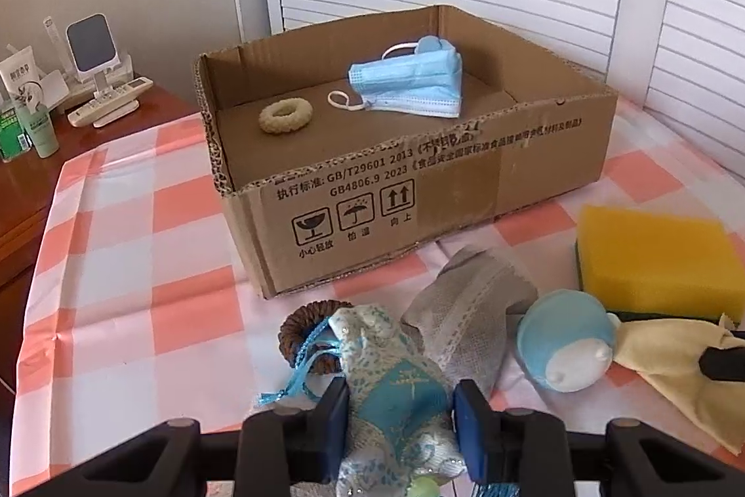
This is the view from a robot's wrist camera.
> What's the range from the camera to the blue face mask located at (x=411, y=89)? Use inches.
Around 14.3 in.
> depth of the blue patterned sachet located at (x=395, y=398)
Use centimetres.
I'd estimate 13.6 cm.
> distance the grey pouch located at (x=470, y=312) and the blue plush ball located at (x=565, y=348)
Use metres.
0.049 m or so.
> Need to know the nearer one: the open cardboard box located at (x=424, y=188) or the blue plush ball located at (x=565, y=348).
The closer one is the blue plush ball.
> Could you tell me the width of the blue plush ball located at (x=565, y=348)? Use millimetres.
I'd put it at 44 mm.
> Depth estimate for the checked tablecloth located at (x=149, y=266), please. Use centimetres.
Somewhere near 29.4 cm.
